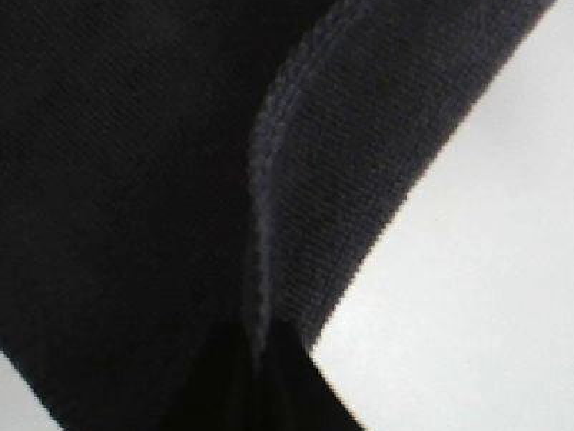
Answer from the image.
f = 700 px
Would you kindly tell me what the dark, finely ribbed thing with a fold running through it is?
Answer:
It is a piece of dark fabric, such as a cloth or towel.
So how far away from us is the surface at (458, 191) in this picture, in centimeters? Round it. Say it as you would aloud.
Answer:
Eighteen centimetres.
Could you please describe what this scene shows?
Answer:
A dark piece of ribbed fabric with a raised fold lies across a plain white surface. A dark, blurry shape, probably part of the gripper, pokes in at the bottom edge.
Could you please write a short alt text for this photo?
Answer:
Close-up of a folded dark cloth on a white surface.
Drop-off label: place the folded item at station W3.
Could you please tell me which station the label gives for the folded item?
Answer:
The label gives station W3.
